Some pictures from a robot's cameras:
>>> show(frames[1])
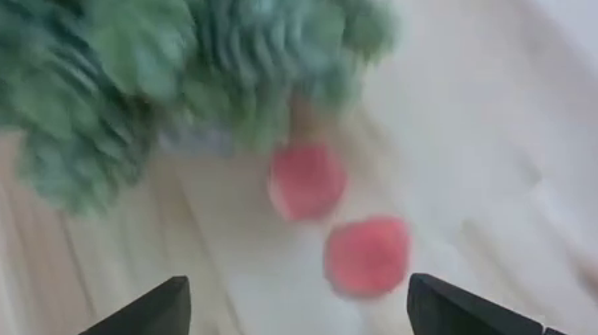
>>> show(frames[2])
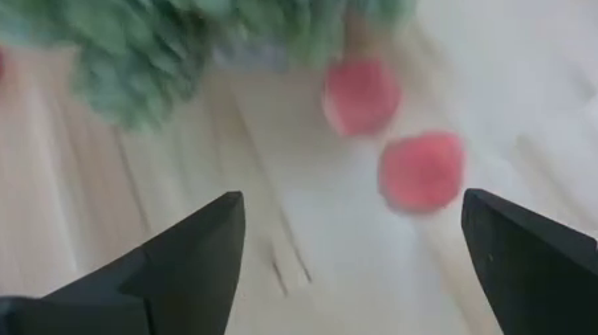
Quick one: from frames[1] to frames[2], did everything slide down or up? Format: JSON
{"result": "up"}
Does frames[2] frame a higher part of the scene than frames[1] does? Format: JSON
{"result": "no"}
